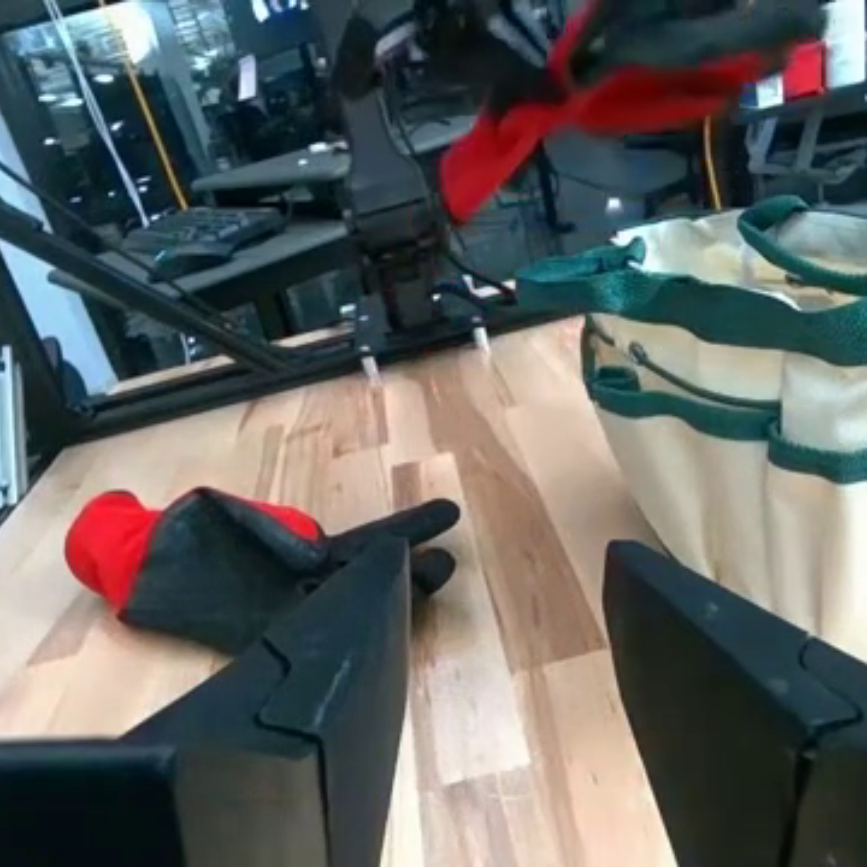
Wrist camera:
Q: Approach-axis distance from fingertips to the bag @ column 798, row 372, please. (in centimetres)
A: Approx. 13 centimetres.
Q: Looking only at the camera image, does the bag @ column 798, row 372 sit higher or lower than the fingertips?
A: Higher.
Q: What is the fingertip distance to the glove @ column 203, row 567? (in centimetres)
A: Approx. 35 centimetres.
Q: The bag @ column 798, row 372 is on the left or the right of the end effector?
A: Right.
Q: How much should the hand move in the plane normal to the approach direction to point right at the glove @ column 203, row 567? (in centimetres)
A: Left 14 centimetres, down 16 centimetres.
